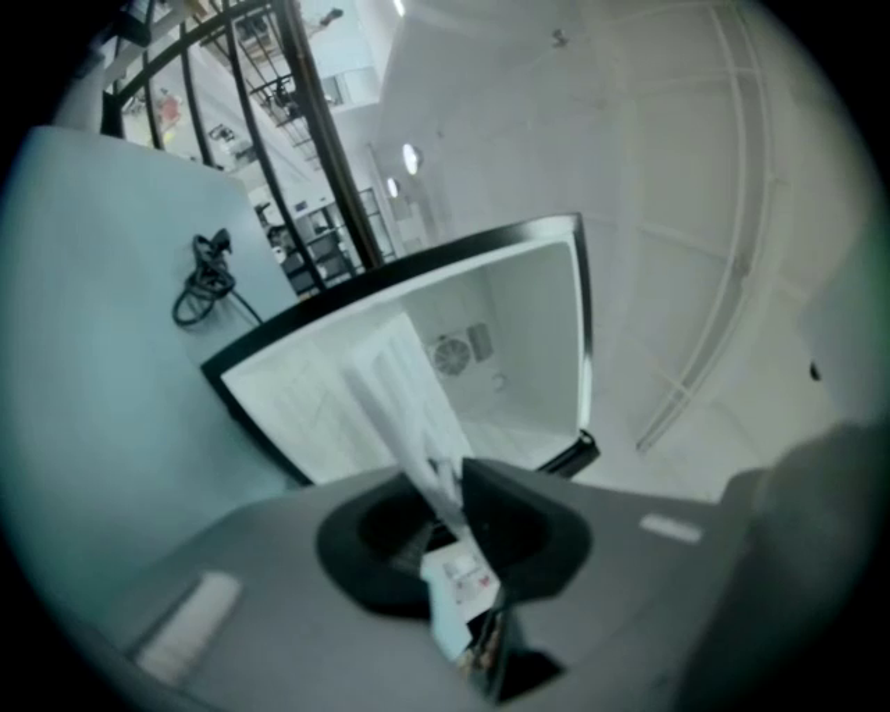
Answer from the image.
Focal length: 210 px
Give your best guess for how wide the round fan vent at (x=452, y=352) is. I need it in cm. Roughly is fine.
roughly 8 cm

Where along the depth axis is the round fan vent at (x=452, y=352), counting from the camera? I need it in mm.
roughly 436 mm

